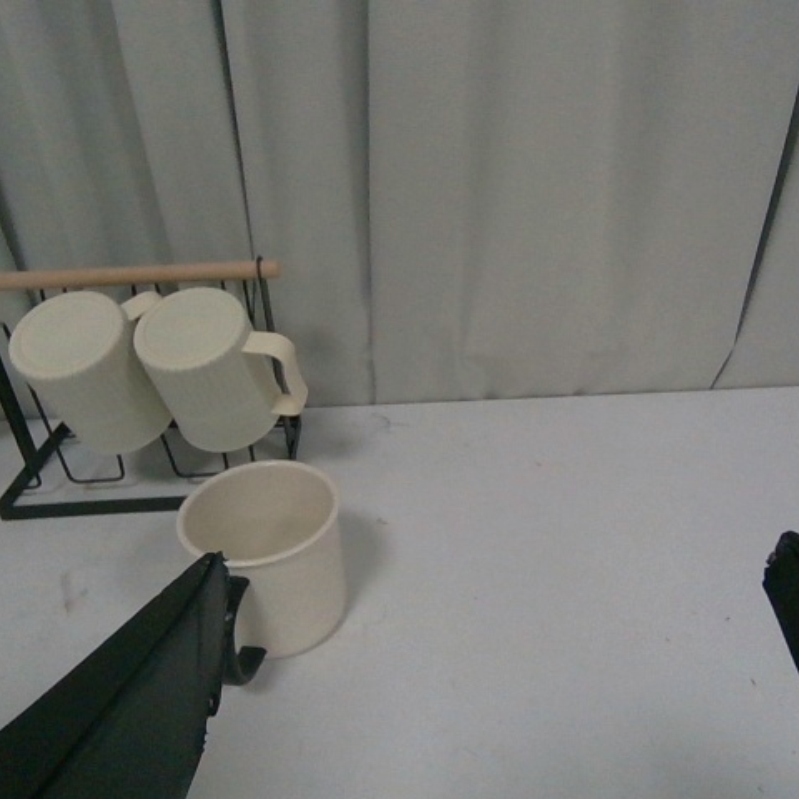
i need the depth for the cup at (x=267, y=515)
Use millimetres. 446
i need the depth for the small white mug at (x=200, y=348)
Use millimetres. 424
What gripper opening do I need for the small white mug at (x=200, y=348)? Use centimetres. 8.7
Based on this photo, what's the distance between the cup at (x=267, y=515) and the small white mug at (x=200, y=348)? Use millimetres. 118
